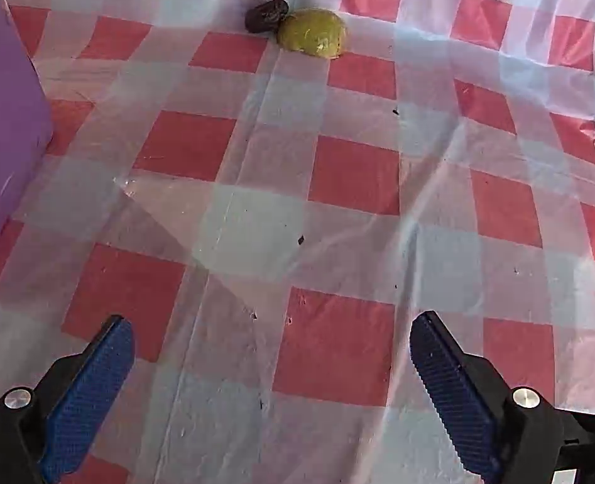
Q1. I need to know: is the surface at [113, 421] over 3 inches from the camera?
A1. yes

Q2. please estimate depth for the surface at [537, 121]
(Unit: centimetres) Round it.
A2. 30 centimetres

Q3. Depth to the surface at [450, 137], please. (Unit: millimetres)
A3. 272 millimetres

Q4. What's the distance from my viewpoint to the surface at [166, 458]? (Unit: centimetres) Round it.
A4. 15 centimetres

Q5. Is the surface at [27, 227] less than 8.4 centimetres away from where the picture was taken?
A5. no

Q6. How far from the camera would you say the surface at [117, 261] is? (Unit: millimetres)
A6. 197 millimetres

